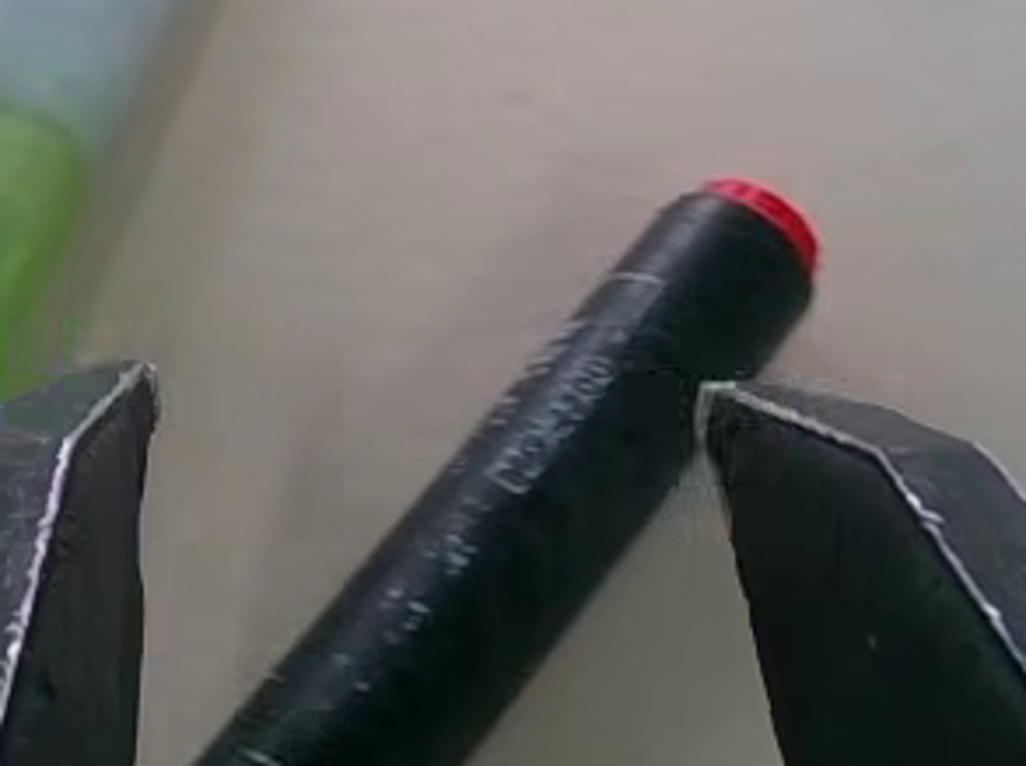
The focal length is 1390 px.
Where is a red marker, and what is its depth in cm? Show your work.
Pixel: (467, 596)
Opposite edges: (404, 516), (554, 642)
Size in the image = sqrt((554 - 404)**2 + (642 - 516)**2) = 196 px
Actual size ~ 1.7 cm
Distance = focal length * actual size / size in the image = 1390 * 1.7 / 196 = 12.1 cm
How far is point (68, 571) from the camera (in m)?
0.070
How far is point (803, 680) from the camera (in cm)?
8.3
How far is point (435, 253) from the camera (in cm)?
14.5
